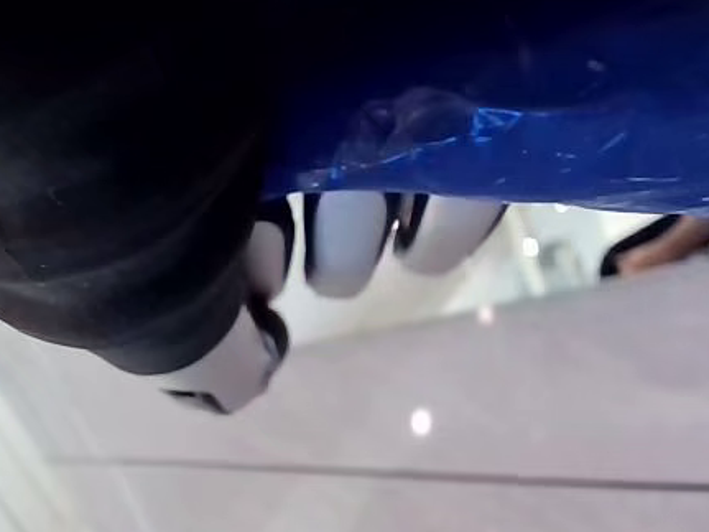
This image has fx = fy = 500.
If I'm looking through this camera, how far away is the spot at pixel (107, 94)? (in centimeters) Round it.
6 centimetres
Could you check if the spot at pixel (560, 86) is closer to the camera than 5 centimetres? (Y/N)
N
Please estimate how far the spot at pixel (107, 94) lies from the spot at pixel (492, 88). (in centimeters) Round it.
5 centimetres
